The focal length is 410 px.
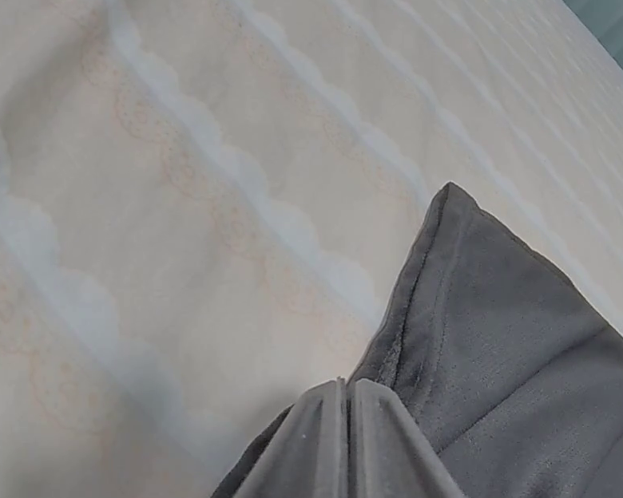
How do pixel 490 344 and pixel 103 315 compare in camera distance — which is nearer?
pixel 103 315

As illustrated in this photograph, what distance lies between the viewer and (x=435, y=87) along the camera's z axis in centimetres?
26.6

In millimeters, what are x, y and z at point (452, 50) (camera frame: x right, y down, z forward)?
(117, -164, 307)

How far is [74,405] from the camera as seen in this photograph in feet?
0.346

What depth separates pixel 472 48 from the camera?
333 mm

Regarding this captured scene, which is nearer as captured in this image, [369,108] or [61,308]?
[61,308]

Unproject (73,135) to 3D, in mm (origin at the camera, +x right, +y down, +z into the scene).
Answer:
(-85, -37, 132)

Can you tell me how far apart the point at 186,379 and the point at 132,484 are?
3.4cm

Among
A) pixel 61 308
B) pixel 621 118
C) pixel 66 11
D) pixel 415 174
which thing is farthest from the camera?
pixel 621 118

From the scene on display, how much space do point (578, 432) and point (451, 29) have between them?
329 mm

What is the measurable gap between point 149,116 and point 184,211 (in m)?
0.042

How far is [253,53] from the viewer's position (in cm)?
19.2

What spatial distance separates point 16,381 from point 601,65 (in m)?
0.986

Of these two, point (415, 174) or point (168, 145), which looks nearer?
point (168, 145)

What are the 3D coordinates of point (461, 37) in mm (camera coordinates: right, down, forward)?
(137, -192, 332)

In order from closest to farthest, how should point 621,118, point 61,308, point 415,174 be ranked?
point 61,308 < point 415,174 < point 621,118

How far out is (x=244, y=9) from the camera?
0.201m

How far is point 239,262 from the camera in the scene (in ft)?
0.483

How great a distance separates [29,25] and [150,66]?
5.4cm

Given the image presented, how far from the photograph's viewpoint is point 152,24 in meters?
0.167

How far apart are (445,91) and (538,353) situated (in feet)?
0.616

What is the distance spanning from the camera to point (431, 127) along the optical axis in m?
0.242

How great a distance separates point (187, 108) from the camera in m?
0.161
